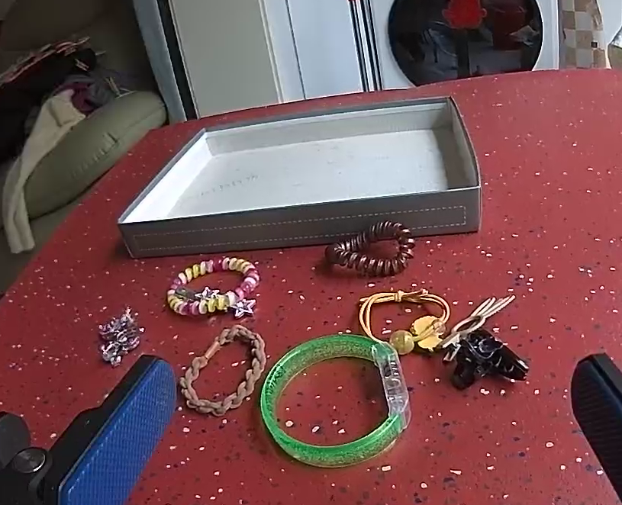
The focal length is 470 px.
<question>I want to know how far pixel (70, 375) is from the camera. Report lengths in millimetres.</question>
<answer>Roughly 287 millimetres from the viewpoint.</answer>
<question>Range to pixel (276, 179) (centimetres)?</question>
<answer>That's 45.4 centimetres.</answer>
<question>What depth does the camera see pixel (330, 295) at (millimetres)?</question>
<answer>I'd estimate 303 millimetres.</answer>
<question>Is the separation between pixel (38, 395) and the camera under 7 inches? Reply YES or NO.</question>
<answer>NO</answer>
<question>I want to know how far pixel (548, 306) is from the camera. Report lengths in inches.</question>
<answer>Roughly 9.8 inches from the viewpoint.</answer>
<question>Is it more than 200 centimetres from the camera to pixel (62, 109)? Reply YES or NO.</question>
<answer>NO</answer>
